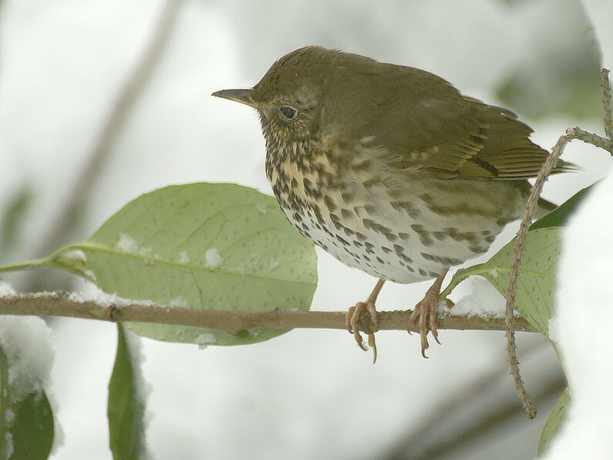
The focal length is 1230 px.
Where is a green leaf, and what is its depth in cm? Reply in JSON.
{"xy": [204, 257], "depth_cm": 49.2}
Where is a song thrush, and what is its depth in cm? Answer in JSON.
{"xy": [390, 167], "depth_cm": 54.6}
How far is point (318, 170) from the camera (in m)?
0.554
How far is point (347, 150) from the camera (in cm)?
55.2
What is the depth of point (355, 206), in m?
0.543
